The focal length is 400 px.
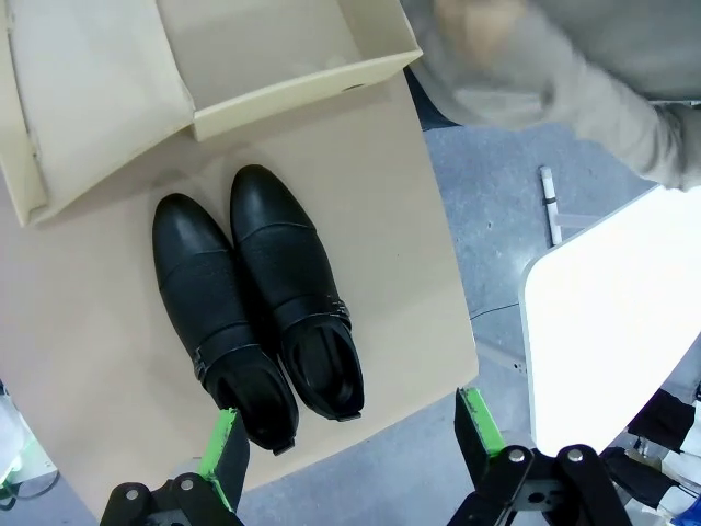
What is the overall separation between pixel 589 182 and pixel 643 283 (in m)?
1.320

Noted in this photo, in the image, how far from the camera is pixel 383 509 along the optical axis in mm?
1633

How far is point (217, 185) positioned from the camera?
39.2cm

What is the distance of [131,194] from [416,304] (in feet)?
1.169

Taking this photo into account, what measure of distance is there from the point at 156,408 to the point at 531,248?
1675mm

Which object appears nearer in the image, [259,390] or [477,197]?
[259,390]

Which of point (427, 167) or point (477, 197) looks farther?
point (477, 197)

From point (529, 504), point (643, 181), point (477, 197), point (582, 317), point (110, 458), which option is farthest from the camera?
point (643, 181)

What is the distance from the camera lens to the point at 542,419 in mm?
636

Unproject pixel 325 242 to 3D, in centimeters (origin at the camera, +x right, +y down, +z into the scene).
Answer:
(-2.8, -3.3, 44.3)

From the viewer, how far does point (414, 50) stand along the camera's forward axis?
12.66 inches

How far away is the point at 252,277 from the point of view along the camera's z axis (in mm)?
367

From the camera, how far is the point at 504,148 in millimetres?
1559

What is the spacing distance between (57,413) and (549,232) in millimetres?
1895

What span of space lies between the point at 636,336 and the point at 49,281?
106.1 cm

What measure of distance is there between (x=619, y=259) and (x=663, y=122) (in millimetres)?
397

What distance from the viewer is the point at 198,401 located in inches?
16.47

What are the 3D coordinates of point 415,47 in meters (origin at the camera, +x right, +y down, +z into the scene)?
(0.059, -0.203, 0.318)

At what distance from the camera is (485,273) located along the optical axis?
5.290 ft

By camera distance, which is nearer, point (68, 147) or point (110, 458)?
point (68, 147)

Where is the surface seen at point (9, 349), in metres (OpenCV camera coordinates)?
(-0.395, 0.089, 0.331)

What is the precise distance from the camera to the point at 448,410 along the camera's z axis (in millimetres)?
1661

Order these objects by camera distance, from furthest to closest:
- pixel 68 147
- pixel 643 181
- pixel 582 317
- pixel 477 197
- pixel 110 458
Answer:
pixel 643 181 → pixel 477 197 → pixel 582 317 → pixel 110 458 → pixel 68 147
